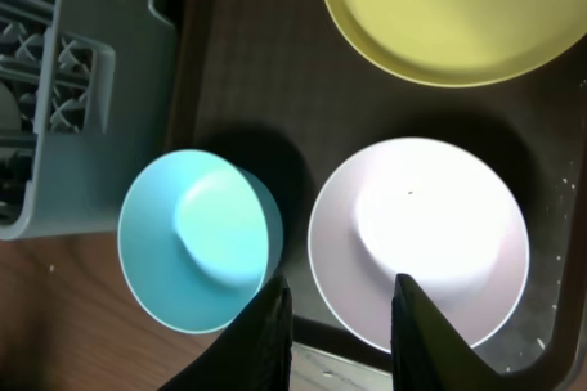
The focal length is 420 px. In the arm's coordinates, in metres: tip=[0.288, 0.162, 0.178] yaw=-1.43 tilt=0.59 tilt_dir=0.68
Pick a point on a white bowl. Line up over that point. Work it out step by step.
White bowl: at (419, 216)
Where the gripper would land: (428, 230)
Error right in the image ≈ -0.006 m
Error up in the image ≈ 0.009 m
Image right, in the arm's axes = (cos(yaw), sin(yaw)) = (cos(-1.43), sin(-1.43)) = (0.140, -0.990)
Image up, in the arm's axes = (-sin(yaw), cos(yaw)) = (0.990, 0.140)
Move = error right × image right + error up × image up = -0.006 × (0.140, -0.990) + 0.009 × (0.990, 0.140) = (0.008, 0.007) m
Target = tip + move = (0.288, 0.162) + (0.008, 0.007) = (0.296, 0.169) m
Distance to move = √(0.008² + 0.007²) = 0.011 m
Lined up already (within 0.02 m)? 0.011 < 0.02, so yes
